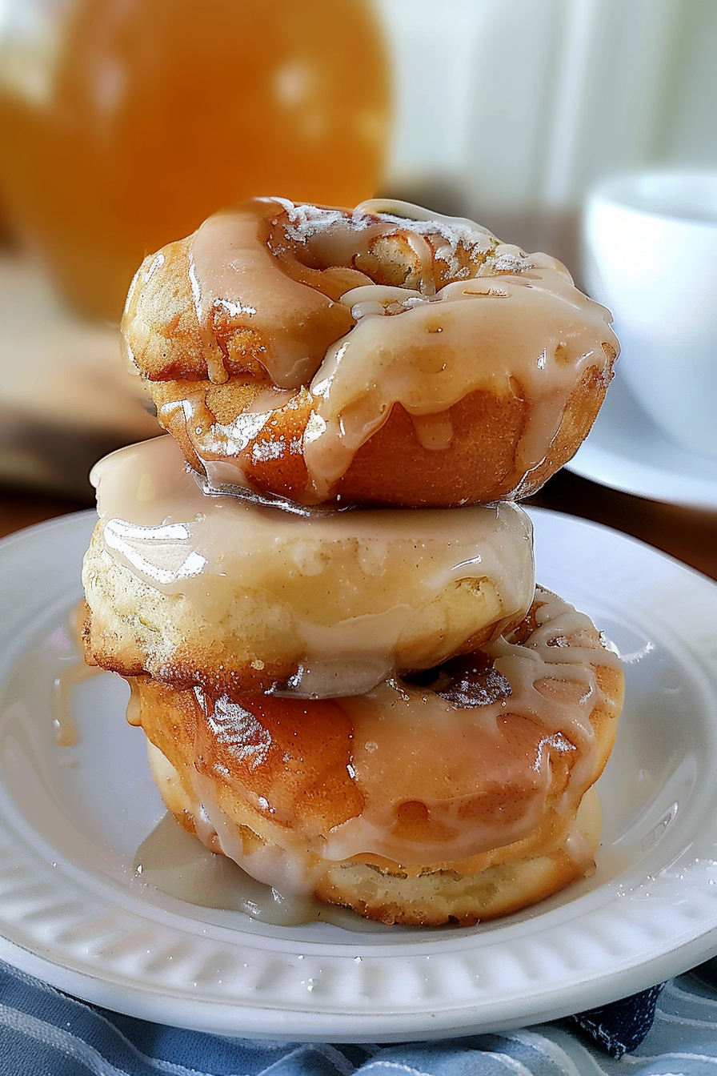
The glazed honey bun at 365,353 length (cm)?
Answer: 8.8
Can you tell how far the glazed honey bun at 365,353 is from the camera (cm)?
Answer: 25.1
